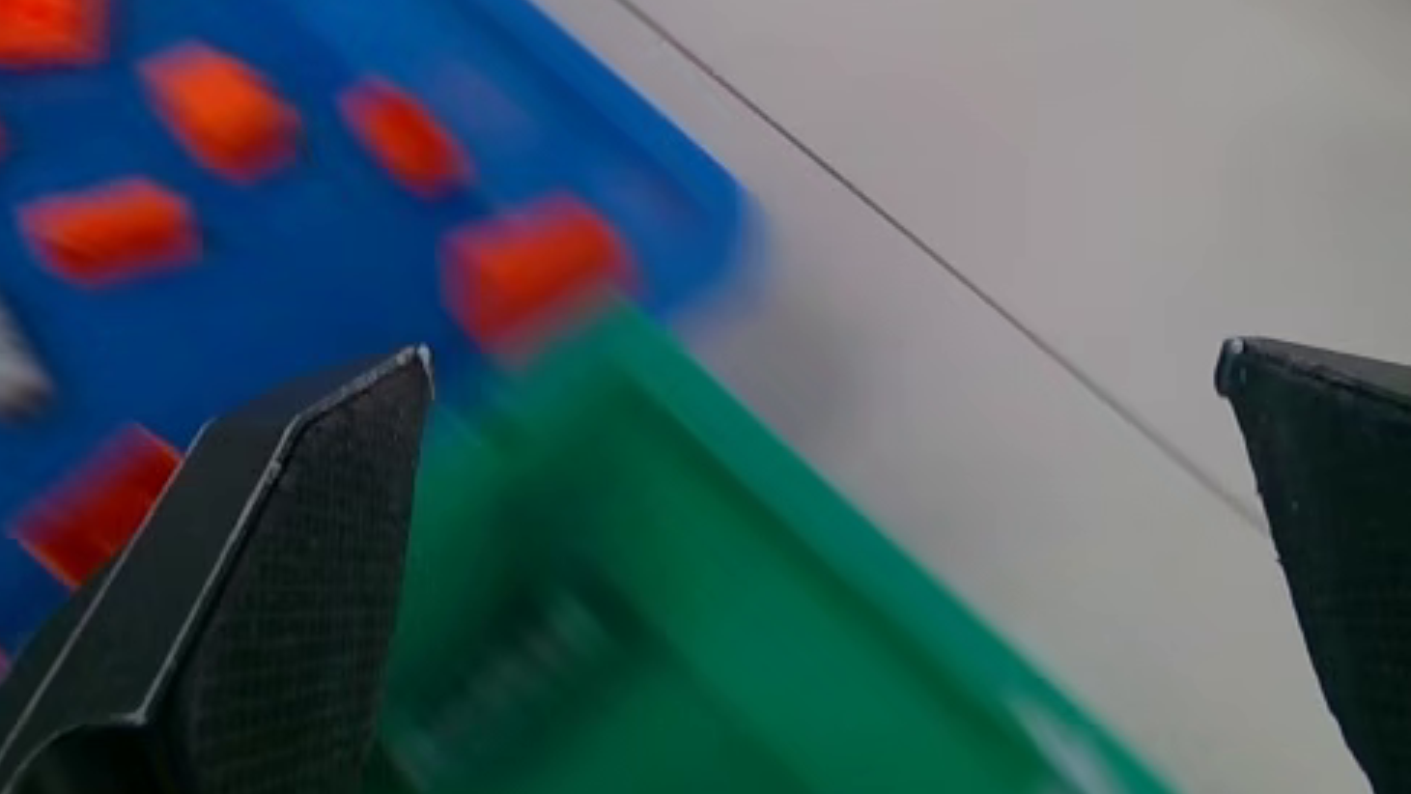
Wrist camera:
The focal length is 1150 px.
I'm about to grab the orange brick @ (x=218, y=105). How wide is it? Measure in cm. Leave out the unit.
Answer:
2.7
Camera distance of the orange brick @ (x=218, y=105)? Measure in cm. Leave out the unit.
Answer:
29.9
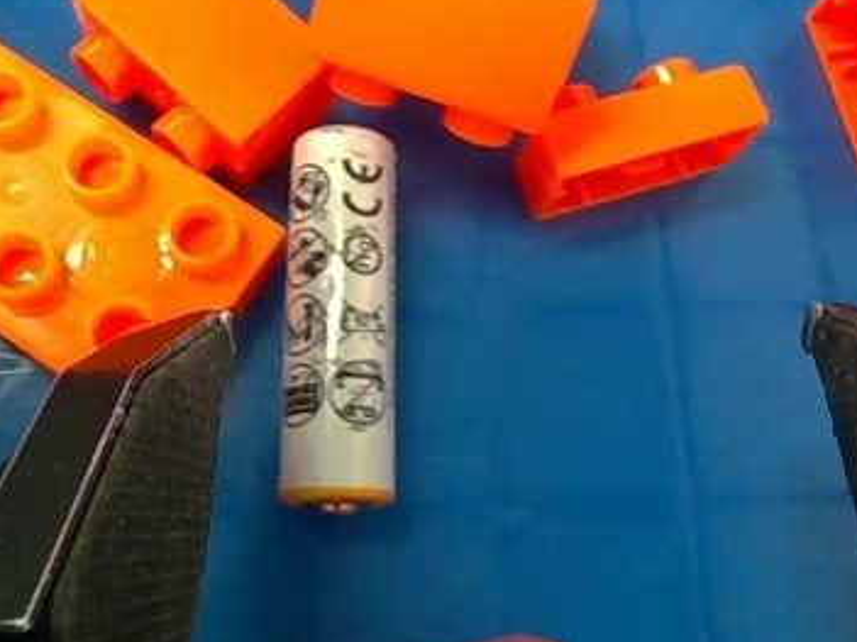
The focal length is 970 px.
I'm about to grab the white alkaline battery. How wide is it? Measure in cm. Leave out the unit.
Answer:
1.4
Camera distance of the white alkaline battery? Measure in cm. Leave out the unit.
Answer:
11.9
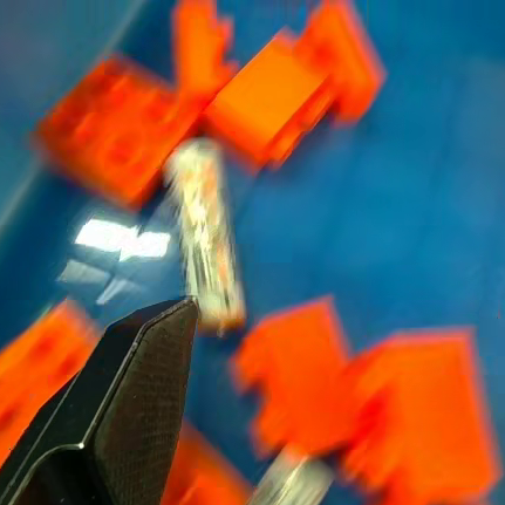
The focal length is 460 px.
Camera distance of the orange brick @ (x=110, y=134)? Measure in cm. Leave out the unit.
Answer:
12.4
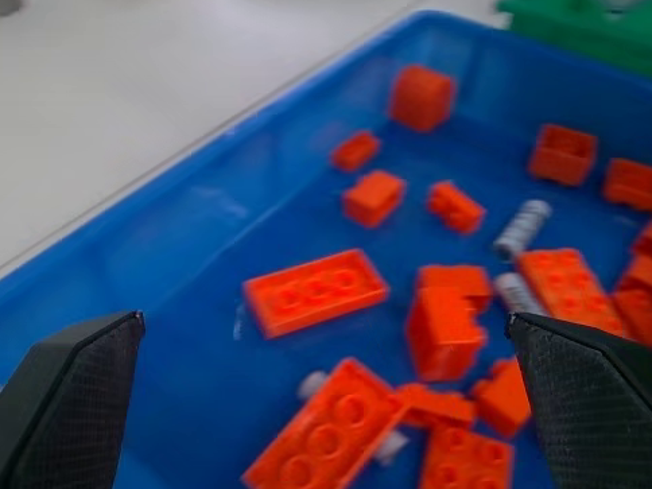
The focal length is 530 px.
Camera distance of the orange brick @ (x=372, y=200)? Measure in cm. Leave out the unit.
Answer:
29.0
